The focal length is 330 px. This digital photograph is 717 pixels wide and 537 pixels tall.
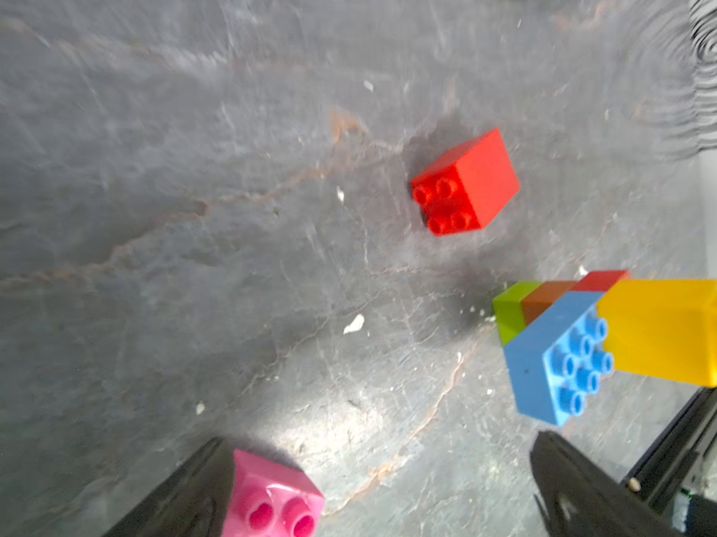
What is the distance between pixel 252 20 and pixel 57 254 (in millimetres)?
100

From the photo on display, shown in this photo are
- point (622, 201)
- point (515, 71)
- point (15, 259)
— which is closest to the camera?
point (15, 259)

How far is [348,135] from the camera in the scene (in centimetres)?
14.8

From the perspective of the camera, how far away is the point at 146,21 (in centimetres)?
11.0

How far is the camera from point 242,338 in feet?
0.401

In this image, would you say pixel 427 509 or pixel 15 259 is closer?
pixel 15 259

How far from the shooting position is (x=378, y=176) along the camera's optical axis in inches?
6.14

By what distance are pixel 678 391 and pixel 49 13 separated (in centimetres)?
60.3

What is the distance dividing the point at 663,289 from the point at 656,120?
362 mm

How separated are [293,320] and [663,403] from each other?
45.4 cm

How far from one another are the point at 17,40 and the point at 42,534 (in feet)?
0.412

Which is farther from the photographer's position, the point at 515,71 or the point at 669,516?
the point at 669,516

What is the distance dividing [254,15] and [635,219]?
15.28 inches

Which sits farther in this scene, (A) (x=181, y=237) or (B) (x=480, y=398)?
(B) (x=480, y=398)

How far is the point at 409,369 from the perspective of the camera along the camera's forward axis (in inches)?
6.41

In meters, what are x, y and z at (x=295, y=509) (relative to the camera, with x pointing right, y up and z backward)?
(-0.020, -0.073, -0.108)

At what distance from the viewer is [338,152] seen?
0.145m

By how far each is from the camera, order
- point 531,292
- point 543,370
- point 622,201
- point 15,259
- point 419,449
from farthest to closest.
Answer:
point 622,201
point 531,292
point 419,449
point 543,370
point 15,259

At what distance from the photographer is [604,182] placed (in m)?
0.289

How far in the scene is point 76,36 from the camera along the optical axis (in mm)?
101

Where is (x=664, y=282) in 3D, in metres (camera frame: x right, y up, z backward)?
(0.144, -0.006, -0.145)

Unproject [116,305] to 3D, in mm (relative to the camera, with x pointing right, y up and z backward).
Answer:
(-73, -10, -104)

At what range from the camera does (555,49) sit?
24.7cm
